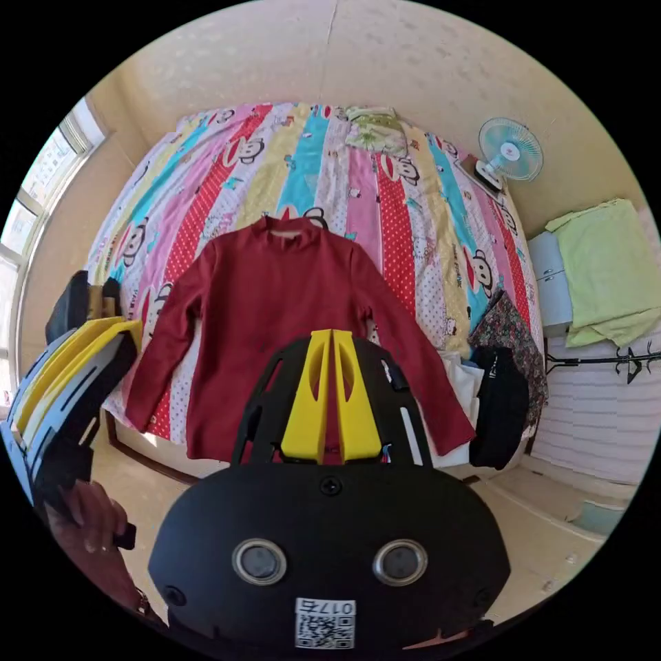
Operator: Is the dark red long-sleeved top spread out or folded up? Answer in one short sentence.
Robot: The dark red top is spread out flat with its sleeves extended.
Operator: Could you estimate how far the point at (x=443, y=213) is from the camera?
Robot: roughly 0.531 m
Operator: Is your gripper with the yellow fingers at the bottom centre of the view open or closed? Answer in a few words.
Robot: Closed, or very nearly so.
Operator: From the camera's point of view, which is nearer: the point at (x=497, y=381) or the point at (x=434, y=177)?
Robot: the point at (x=497, y=381)
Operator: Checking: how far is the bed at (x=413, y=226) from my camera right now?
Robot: roughly 0.499 m
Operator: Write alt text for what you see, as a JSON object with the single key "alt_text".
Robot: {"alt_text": "Fisheye view from a black and yellow gripper over a bed with a colourful striped cartoon-print cover, with a dark red long-sleeved top laid out on it and a fan in the background."}
